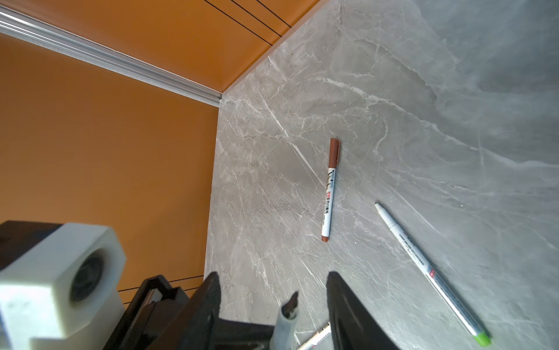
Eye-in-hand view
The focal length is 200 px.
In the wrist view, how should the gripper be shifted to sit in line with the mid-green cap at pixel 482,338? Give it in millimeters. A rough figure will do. right by 165 mm, then down by 92 mm
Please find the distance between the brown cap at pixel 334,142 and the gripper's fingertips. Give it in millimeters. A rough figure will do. 229 mm
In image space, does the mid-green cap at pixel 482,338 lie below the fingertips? yes
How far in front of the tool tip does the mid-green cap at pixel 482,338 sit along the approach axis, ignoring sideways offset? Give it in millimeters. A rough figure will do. 22 mm
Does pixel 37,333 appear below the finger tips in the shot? yes
